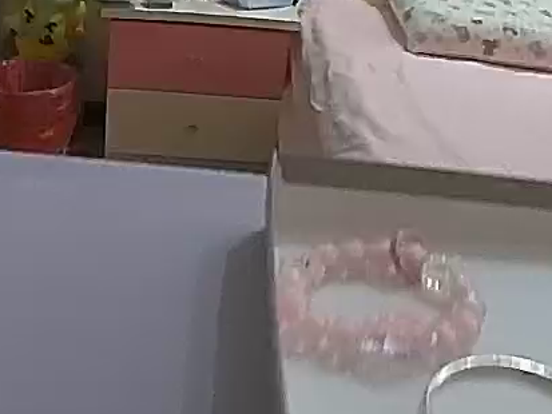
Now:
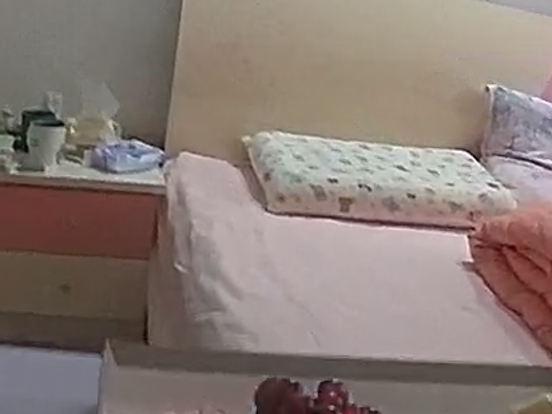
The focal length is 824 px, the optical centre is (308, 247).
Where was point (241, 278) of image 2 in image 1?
[383, 117]
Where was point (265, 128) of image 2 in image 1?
out of view
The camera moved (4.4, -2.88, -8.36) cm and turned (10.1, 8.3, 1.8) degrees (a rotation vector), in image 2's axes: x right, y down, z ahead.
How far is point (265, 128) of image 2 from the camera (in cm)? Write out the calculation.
Match in image 1: out of view, so can't triangulate
Estimated depth ≈ 228.3 cm
